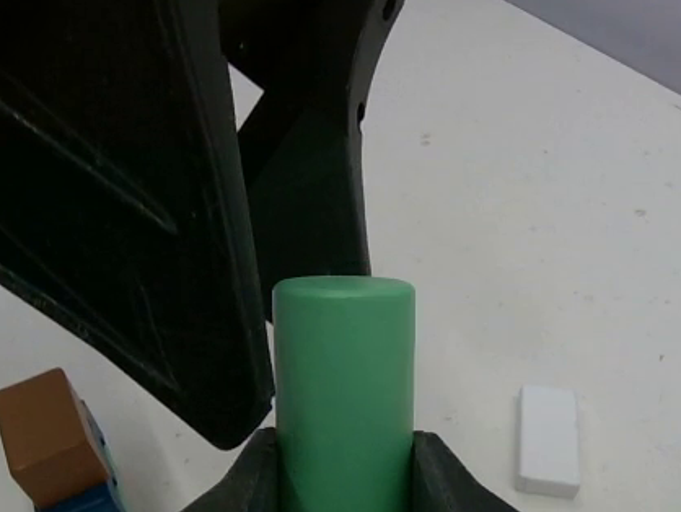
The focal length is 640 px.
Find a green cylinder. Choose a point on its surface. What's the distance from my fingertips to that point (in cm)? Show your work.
Where the fingertips would meet: pixel (352, 430), depth ~ 14.9 cm
Green cylinder: pixel (342, 330), depth ~ 11.7 cm
Forward = object depth - fingertip depth = 11.7 - 14.9 = -3.2 cm
Right of the fingertips ~ -0.1 cm
Down from the fingertips ~ -2.2 cm
Distance = sqrt(forward**2 + right**2 + down**2) = sqrt((-3.2)**2 + (-0.1)**2 + (-2.2)**2) = 3.9 cm
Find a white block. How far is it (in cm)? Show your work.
Position in the image: (549, 447)
Edge pixels: (518, 442), (577, 442)
Size in the image = 577 - 518 = 59 px
Physical size ~ 3.1 cm
Distance = focal length * physical size / size in the image = 640 * 3.1 / 59 = 33.6 cm
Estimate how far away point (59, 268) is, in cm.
11.0
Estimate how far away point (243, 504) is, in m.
0.10
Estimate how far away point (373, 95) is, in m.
0.60
